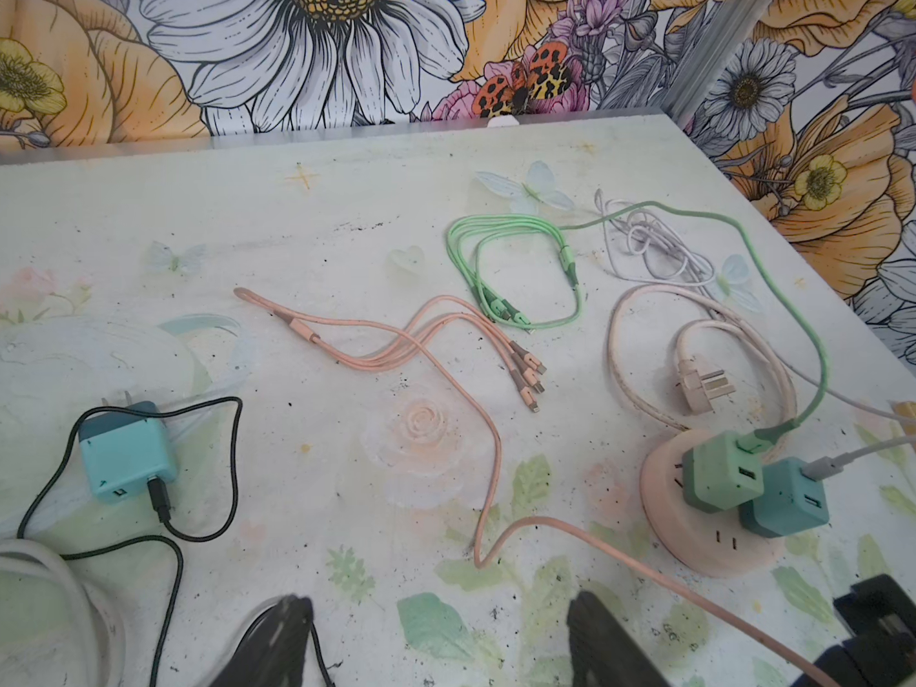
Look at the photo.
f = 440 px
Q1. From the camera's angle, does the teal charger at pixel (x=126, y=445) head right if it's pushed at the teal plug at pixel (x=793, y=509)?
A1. Yes.

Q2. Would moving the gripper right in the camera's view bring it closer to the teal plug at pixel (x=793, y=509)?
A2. Yes.

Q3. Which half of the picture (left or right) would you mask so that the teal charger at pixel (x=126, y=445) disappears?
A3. Left.

